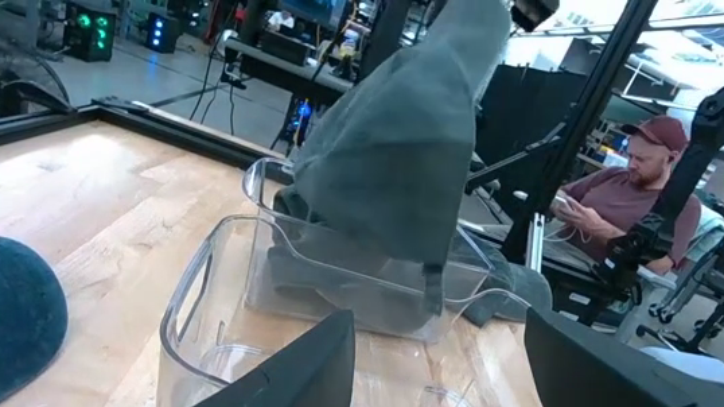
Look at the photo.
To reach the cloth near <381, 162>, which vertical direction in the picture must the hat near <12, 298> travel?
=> up
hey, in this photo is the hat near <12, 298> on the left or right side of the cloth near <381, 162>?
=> left
